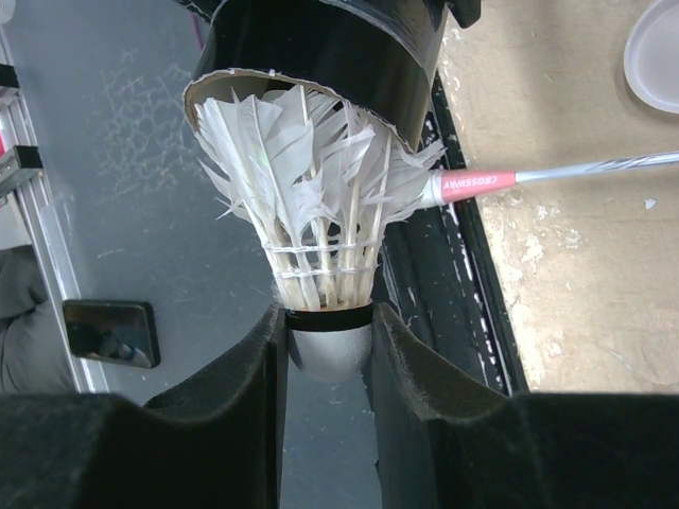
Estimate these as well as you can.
Depth of the spot at pixel (234, 31) from the viewer? Roughly is fine. Say it as you would aloud.
eleven centimetres
Depth of the spot at pixel (437, 118) from the viewer? Roughly is fine. Say it as you would aloud.
thirty-three centimetres
Depth of the spot at pixel (317, 252) from the viewer? Roughly is fine. Say it as you would aloud.
twelve centimetres
Depth of the spot at pixel (373, 470) from the viewer? Roughly is fine. Say it as you would aloud.
thirty-nine centimetres
Depth of the spot at pixel (543, 91) from the viewer? Roughly is fine. Say it as you would aloud.
twenty-nine centimetres
Depth of the spot at pixel (299, 395) from the viewer? Roughly is fine. Say it as you would aloud.
forty-two centimetres
Does the spot at pixel (345, 375) sit beyond the 30 centimetres mark from the camera? Reply YES or NO.
NO
How far from the spot at pixel (437, 118) is the spot at pixel (373, 470)? Roughly is fine. Say it as you would aloud.
twenty-nine centimetres
